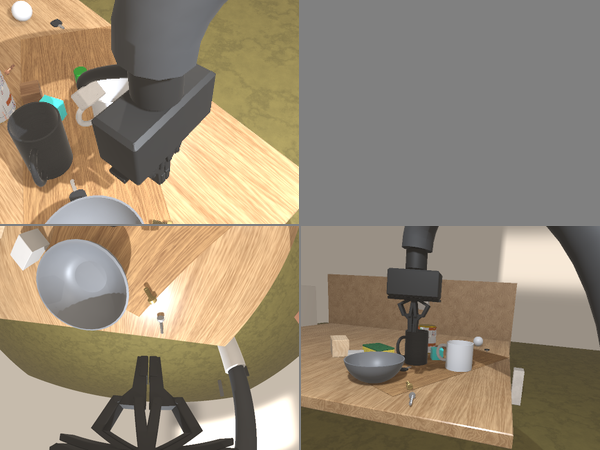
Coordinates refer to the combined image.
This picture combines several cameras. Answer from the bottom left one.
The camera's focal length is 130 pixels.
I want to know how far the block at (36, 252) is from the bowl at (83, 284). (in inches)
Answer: About 4.2 in.
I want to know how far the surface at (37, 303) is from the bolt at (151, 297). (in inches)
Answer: About 10.9 in.
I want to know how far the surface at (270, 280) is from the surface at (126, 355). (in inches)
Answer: About 62.8 in.
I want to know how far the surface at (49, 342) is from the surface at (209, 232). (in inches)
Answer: About 80.3 in.
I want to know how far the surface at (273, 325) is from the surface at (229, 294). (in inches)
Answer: About 65.8 in.
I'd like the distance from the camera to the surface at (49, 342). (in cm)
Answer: About 144.7 cm.
